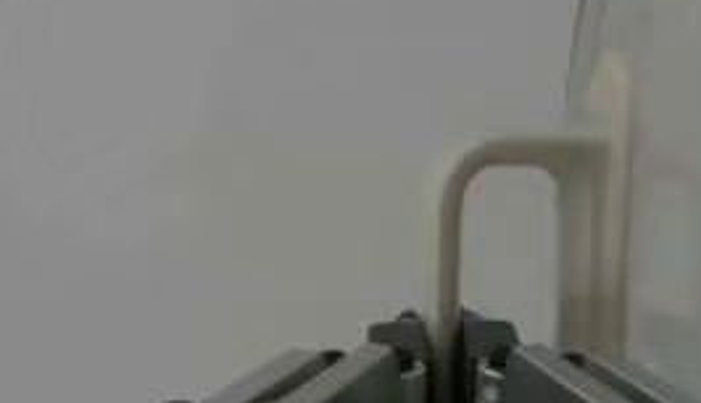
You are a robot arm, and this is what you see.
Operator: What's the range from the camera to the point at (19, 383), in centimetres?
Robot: 61.4 centimetres
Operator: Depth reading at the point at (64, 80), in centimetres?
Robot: 60.1 centimetres
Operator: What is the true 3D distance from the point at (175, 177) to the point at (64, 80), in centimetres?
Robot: 10.5 centimetres
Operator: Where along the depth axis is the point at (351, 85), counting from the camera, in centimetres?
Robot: 56.1 centimetres
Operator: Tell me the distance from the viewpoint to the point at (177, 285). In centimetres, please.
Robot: 58.9 centimetres
